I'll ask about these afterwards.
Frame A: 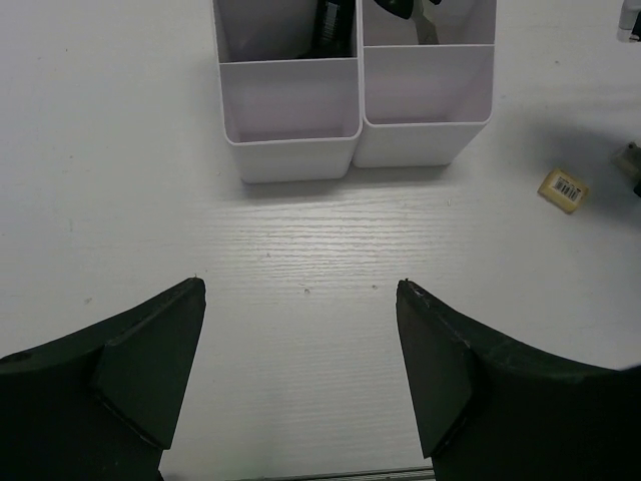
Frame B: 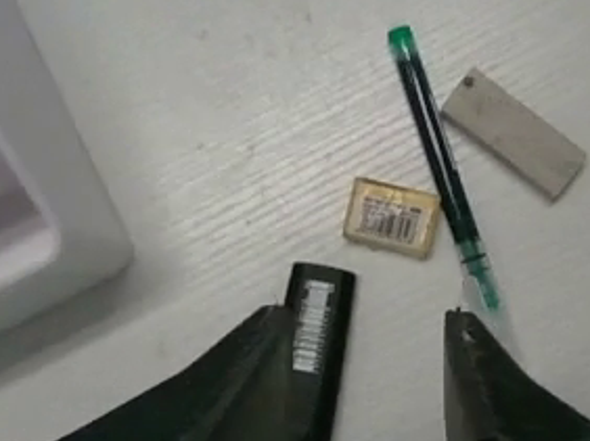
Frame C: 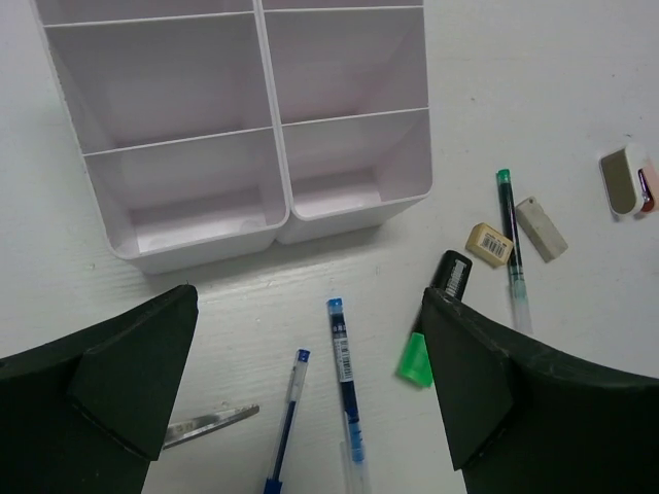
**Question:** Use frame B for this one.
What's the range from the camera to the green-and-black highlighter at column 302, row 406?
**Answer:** About 291 mm from the camera.

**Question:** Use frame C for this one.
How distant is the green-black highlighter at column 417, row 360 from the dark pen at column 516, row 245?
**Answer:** The distance is about 136 mm.

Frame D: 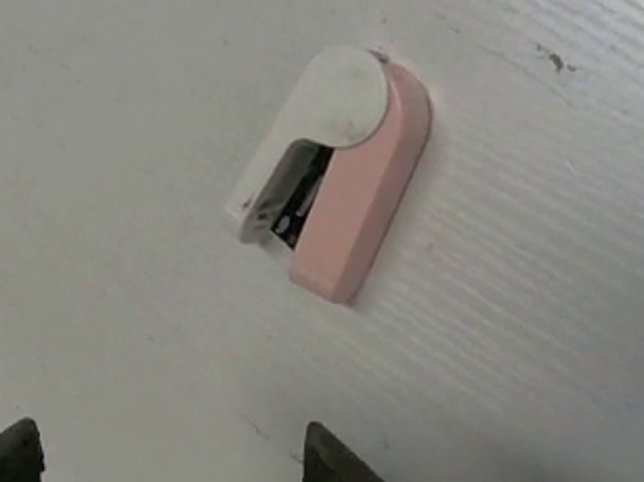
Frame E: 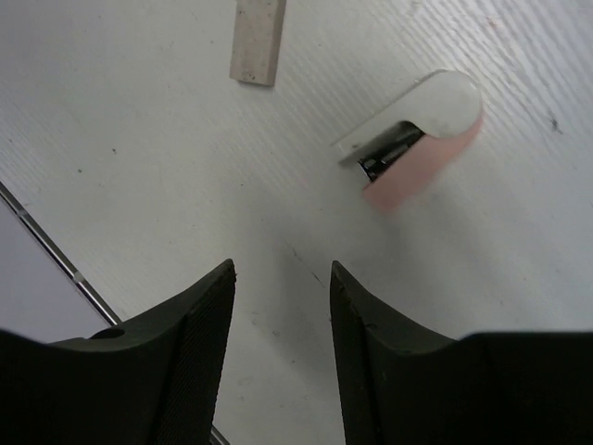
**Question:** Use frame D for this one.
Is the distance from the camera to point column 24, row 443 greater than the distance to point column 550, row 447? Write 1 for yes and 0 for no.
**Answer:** 0

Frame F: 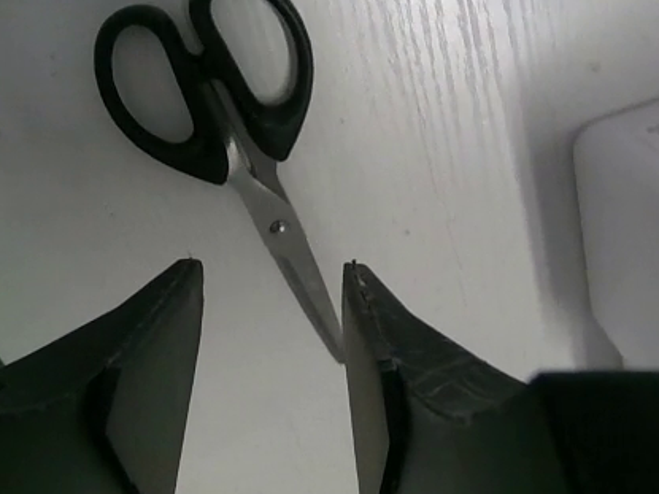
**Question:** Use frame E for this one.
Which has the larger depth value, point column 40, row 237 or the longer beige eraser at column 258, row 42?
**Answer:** That would be point column 40, row 237.

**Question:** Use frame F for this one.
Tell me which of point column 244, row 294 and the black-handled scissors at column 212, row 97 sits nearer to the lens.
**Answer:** Going with the black-handled scissors at column 212, row 97.

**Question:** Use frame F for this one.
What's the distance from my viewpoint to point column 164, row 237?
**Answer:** That's 218 mm.

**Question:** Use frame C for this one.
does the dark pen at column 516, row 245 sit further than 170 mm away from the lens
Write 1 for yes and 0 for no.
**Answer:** 1

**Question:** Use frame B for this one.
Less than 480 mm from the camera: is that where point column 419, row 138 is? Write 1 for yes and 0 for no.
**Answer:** 1

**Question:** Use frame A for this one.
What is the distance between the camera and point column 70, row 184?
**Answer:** About 325 mm.

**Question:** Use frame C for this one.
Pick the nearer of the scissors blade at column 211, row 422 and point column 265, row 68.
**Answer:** Point column 265, row 68 is nearer.

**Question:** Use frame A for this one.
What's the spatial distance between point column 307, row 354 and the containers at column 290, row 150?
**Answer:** My estimate is 152 mm.

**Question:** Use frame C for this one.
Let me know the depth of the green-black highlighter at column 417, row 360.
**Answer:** The depth is 286 mm.

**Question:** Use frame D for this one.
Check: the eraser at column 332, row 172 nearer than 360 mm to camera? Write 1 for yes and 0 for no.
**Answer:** 1

